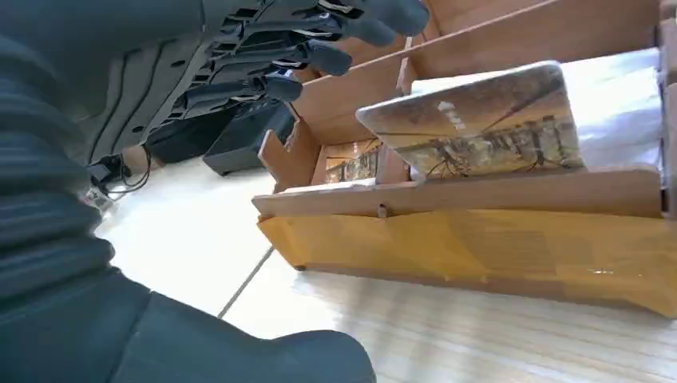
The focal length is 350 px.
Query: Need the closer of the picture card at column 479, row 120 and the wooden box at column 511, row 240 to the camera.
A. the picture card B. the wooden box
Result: A
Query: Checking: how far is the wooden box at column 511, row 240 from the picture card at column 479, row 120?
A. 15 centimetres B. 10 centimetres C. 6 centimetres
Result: C
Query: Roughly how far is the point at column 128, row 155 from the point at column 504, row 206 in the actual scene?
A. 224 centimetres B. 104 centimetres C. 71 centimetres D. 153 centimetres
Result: B
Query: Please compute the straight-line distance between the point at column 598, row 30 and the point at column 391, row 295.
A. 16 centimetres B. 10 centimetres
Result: A
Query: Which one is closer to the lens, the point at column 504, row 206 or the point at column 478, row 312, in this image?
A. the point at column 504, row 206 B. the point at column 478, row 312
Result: A
